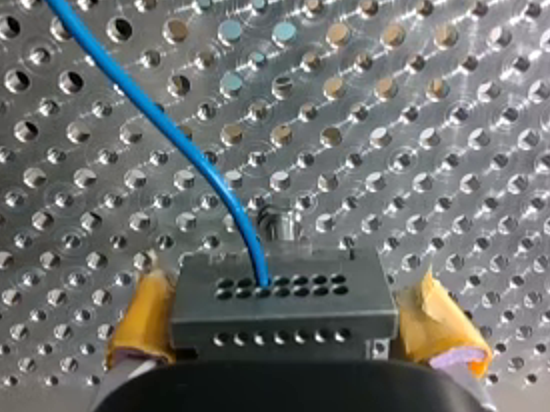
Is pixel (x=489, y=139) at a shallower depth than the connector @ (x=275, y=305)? no
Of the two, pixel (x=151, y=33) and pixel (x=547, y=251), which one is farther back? pixel (x=547, y=251)
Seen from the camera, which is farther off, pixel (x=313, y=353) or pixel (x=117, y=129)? pixel (x=117, y=129)
